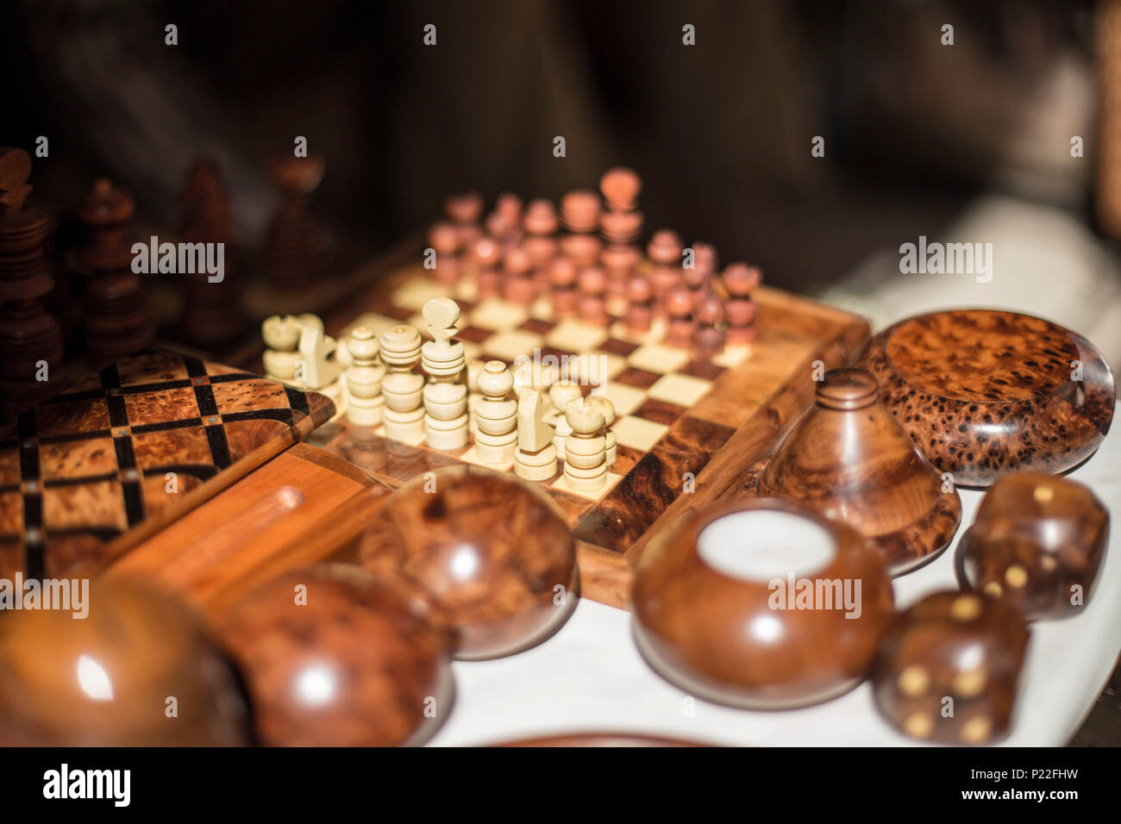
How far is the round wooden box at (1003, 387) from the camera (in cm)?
61.0
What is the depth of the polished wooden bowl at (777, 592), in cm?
50.4
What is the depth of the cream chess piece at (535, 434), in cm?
62.3
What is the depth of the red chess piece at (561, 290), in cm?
76.2
